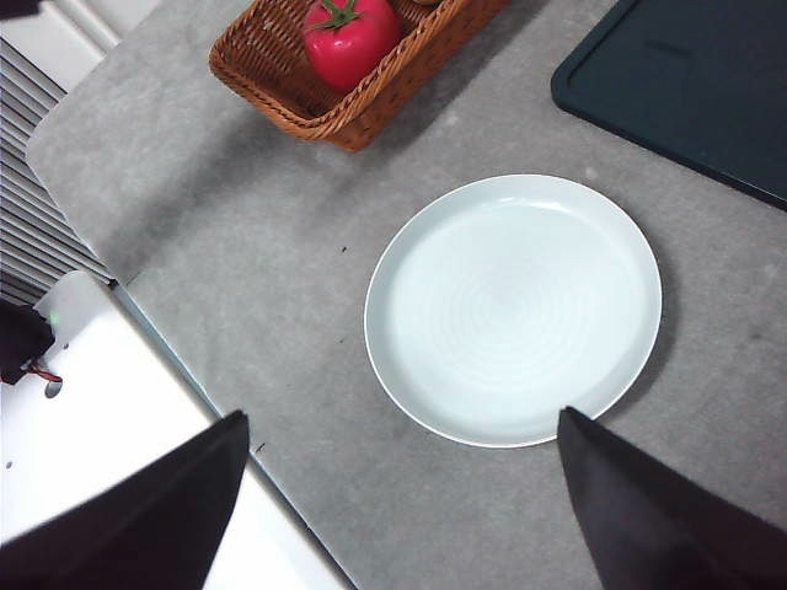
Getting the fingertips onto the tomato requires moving 0.042 metres to the left, 0.103 metres up and 0.363 metres forward.
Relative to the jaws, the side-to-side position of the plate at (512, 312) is 0.070 metres to the right.
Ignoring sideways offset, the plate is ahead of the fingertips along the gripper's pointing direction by 0.225 metres.
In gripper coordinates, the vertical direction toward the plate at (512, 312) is down.
